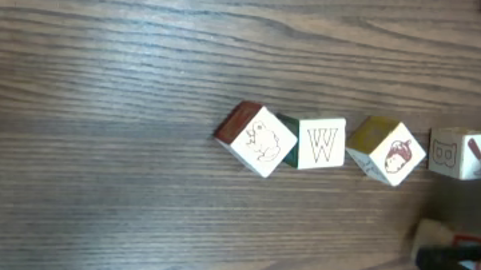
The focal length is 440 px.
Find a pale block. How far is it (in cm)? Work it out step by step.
Pixel: (465, 149)
Opposite edges: (460, 179), (467, 129)
Span in pixels = √((467 − 460)² + (179 − 129)²) = 50 px
True span ≈ 3.3 cm
Depth = focal length × true span ÷ span in pixels = 440 × 3.3 ÷ 50 = 29.0 cm
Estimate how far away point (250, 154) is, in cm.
24.3
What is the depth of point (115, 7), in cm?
24.4
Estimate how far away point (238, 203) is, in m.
0.279
